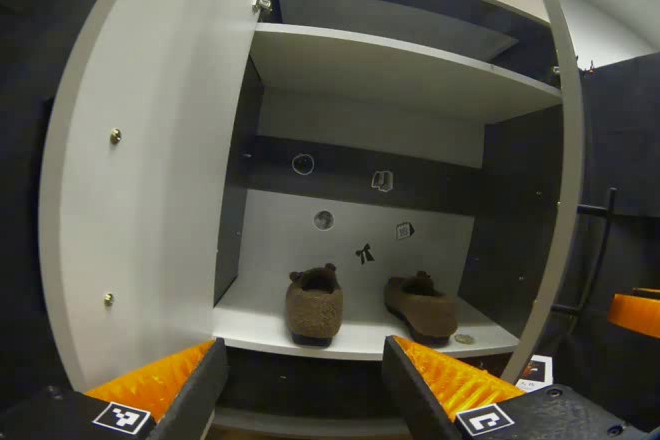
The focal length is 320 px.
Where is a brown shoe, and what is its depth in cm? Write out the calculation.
Pixel: (316, 297)
Endpoints: (286, 304), (342, 304)
Span in the image = 342 - 286 = 56 px
Physical span ≈ 7.4 cm
Depth = focal length × physical span / span in the image = 320 × 7.4 / 56 = 42.3 cm
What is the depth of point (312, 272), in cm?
49.8
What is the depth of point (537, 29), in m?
0.389
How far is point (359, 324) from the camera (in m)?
0.469
